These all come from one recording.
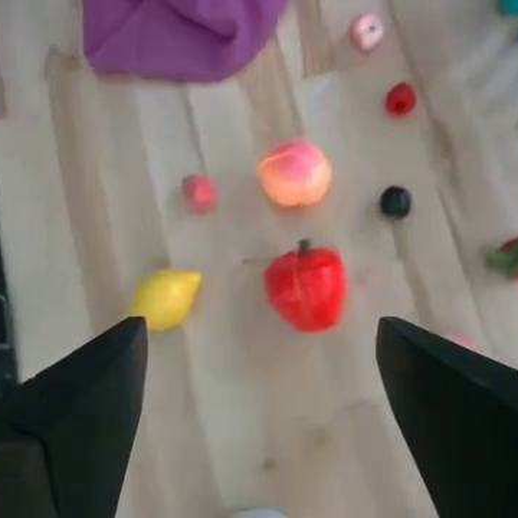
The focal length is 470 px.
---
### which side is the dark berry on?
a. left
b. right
b

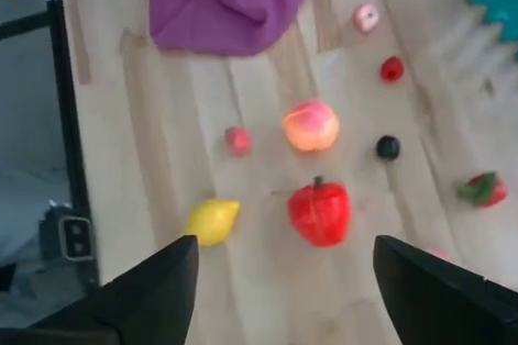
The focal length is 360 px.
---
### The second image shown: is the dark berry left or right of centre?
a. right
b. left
a

